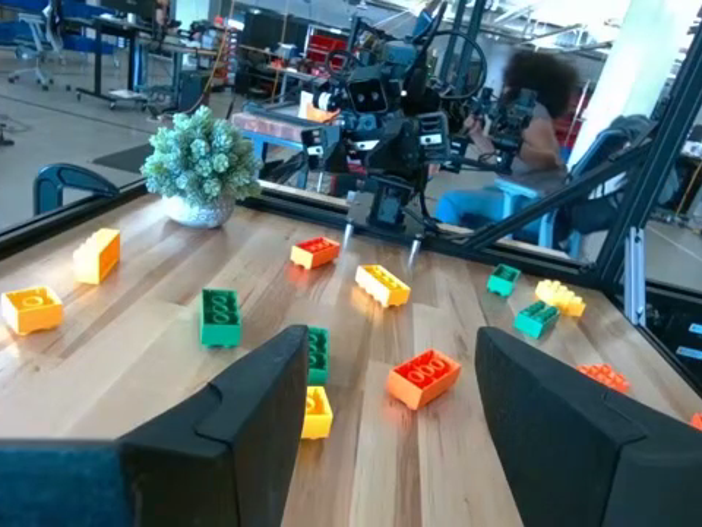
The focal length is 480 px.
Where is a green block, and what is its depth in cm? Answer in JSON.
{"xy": [218, 299], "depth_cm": 43.7}
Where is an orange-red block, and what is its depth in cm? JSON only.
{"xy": [420, 379], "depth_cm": 39.2}
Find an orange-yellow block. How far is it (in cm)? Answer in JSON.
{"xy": [29, 305], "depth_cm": 36.3}
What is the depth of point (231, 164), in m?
0.588
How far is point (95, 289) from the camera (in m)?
0.447
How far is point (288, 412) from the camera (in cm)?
8.4
